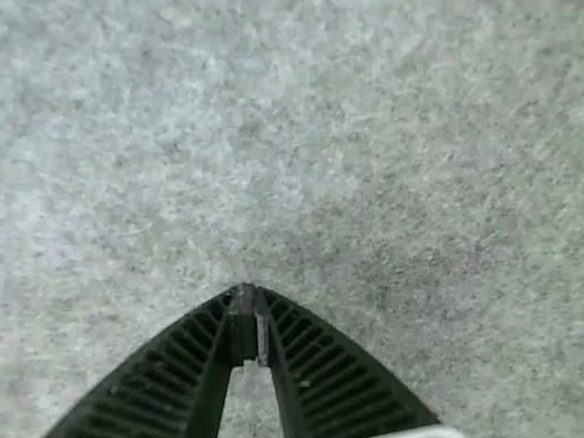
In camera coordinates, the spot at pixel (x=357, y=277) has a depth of 5 inches.
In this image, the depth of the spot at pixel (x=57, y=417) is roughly 5 inches.
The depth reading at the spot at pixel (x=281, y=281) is 5 inches.
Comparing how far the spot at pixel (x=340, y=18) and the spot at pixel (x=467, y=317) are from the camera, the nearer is the spot at pixel (x=340, y=18).
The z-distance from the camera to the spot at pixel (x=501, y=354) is 5 inches.
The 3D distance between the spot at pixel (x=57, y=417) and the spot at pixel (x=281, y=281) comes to 3 inches.
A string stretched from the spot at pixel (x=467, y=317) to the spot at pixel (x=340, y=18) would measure 3 inches.
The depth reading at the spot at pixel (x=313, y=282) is 5 inches.
